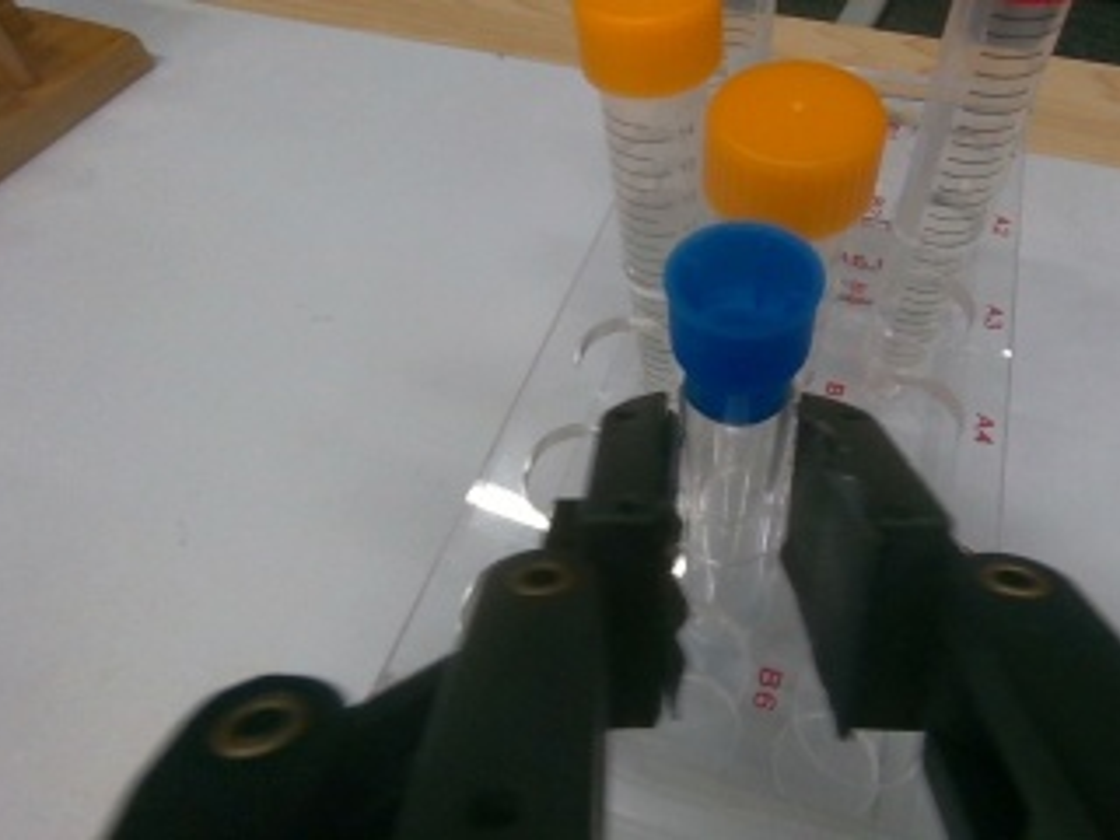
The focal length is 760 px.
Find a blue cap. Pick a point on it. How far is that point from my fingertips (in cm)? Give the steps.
Where the fingertips would meet: pixel (716, 463), depth ~ 11.2 cm
Blue cap: pixel (743, 274), depth ~ 6.9 cm
Ahead = object depth - fingertip depth = 6.9 - 11.2 = -4.3 cm
Right of the fingertips ~ -0.1 cm
Down from the fingertips ~ -2.0 cm
Straight-line distance = sqrt(ahead**2 + right**2 + down**2) = sqrt((-4.3)**2 + (-0.1)**2 + (-2.0)**2) = 4.7 cm
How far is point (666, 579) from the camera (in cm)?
7.8
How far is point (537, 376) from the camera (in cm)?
22.1
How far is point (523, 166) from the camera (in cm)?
27.4
